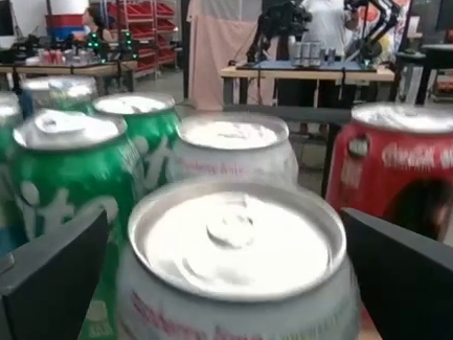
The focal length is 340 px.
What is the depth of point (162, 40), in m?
5.71
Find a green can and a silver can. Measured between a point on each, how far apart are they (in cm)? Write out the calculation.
Green can: pixel (76, 172), depth: about 15.4 cm
Silver can: pixel (236, 289), depth: about 7.0 cm
Gap in the image plane: about 6.7 cm
Depth gap = 15.4 - 7.0 = 8.4 cm
Distance = sqrt(gap in the image plane^2 + depth gap^2) = sqrt(6.7^2 + 8.4^2) = 10.7 cm
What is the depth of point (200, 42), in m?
4.40
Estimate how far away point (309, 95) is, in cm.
287.7
